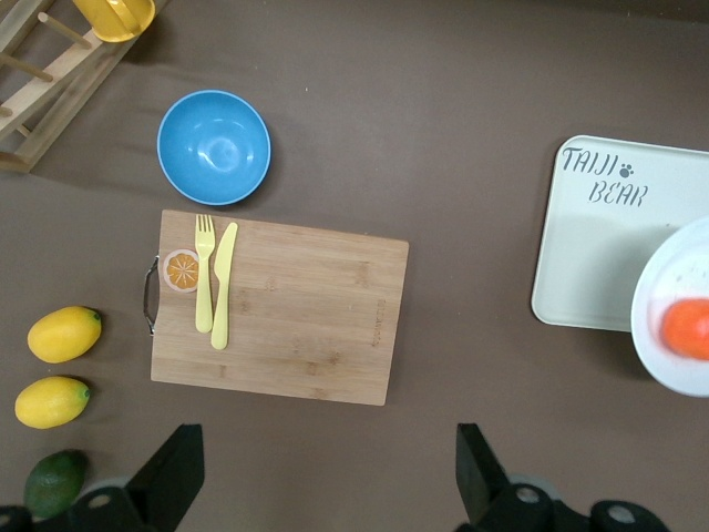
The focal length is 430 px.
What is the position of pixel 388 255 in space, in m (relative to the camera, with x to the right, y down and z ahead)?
(0.041, -0.021, 0.588)

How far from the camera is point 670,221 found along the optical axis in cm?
61.2

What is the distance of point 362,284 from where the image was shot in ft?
1.939

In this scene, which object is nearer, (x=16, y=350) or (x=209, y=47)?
(x=209, y=47)

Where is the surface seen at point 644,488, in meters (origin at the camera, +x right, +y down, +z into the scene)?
(0.451, 0.343, 0.671)

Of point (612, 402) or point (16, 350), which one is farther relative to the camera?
point (612, 402)

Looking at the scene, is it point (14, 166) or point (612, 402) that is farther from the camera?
point (612, 402)

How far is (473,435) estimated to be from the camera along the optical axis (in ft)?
0.448

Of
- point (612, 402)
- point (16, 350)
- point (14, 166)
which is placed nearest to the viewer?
point (14, 166)

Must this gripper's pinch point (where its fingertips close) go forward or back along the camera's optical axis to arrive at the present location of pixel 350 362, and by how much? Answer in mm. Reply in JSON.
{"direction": "forward", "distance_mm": 442}

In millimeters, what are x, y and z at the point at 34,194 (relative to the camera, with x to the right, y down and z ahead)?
(-430, -101, 566)

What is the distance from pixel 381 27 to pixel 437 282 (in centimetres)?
34.9

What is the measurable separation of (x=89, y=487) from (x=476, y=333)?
2.005ft

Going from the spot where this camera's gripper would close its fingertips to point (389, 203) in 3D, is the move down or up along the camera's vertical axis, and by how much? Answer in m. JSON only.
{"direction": "up", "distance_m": 0.155}

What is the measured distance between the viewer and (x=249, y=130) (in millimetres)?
544

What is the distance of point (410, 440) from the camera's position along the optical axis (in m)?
0.641

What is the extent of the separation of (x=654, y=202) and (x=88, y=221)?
0.788 metres

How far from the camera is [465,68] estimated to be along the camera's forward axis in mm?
573

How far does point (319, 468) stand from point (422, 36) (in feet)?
2.058

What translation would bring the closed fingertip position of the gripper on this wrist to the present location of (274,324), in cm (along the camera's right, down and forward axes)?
(-10.5, 1.1, 42.8)

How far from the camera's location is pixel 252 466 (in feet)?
2.079

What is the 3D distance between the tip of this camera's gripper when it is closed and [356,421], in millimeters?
495

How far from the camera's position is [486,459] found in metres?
0.122

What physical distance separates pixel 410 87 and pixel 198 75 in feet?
0.914

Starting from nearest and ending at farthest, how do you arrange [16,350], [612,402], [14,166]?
[14,166] → [16,350] → [612,402]

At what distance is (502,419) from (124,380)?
1.820 ft

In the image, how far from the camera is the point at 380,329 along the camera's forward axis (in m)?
0.602
